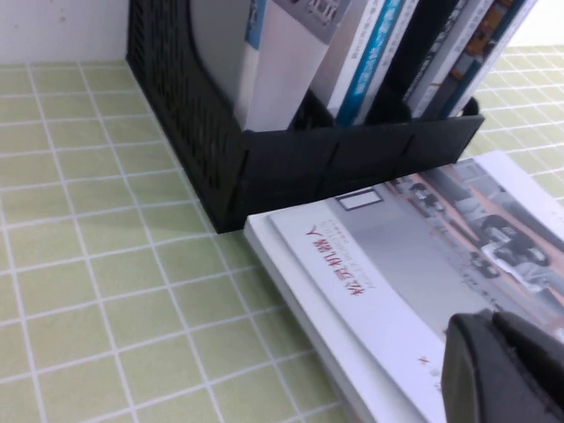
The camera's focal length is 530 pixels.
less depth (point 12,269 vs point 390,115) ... Point 12,269.
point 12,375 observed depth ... 0.33 m.
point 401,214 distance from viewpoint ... 0.46 m.
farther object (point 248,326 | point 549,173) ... Point 549,173.
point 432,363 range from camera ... 0.36 m.
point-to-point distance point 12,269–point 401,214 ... 0.30 m.
